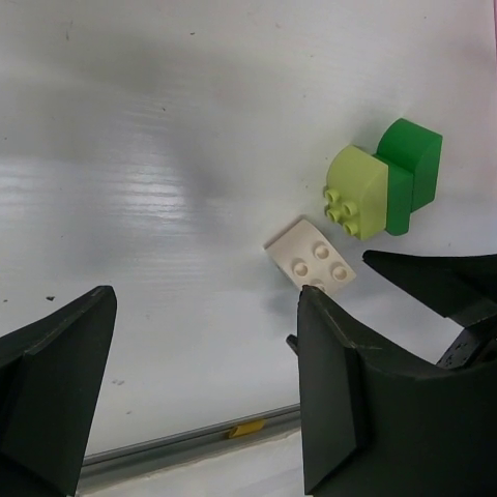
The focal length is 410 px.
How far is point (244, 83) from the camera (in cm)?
19.2
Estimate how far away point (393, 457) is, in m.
0.059
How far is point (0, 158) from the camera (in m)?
0.166
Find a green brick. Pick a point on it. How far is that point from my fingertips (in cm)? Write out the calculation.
Where the fingertips would meet: pixel (191, 297), depth ≈ 14.9 cm
Green brick: pixel (411, 147), depth ≈ 23.4 cm
Forward = object depth − fingertip depth = 23.4 − 14.9 = 8.5 cm
Right of the fingertips ≈ 12.4 cm
Down from the fingertips ≈ -7.7 cm
Distance = √(forward² + right² + down²) = √(8.5² + 12.4² + (-7.7)²) = 16.9 cm
